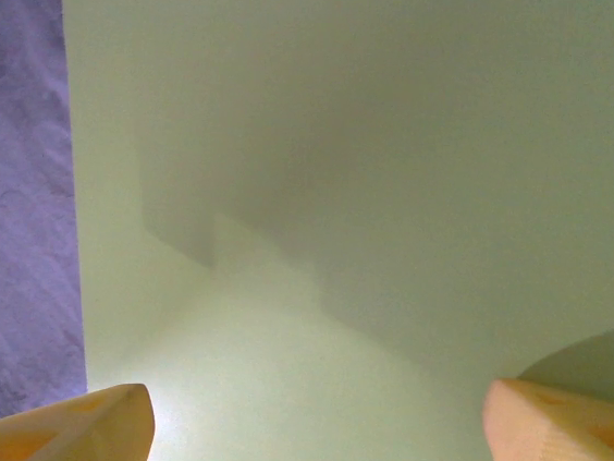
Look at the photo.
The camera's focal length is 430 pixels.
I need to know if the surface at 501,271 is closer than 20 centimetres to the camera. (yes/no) Yes.
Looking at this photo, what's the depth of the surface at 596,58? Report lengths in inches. Around 2.9 inches.
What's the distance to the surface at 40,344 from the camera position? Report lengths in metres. Around 0.190 metres.
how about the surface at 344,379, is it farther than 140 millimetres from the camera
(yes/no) No.
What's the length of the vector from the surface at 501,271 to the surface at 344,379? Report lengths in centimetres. Around 5.0 centimetres.
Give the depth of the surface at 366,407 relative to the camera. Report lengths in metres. Around 0.109 metres.
